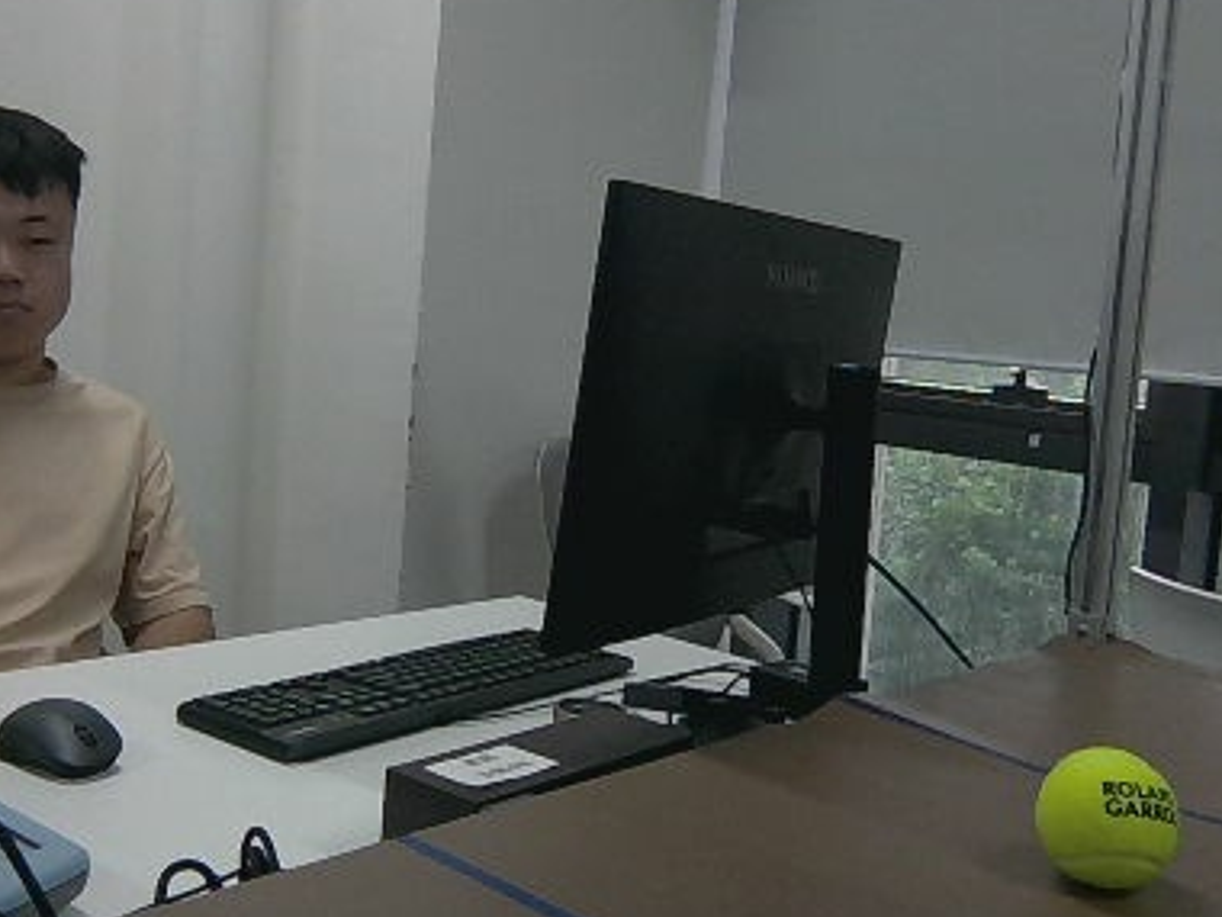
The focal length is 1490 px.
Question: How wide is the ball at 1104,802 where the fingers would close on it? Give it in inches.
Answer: Roughly 2.6 inches.

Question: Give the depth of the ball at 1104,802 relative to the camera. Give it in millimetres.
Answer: About 718 millimetres.

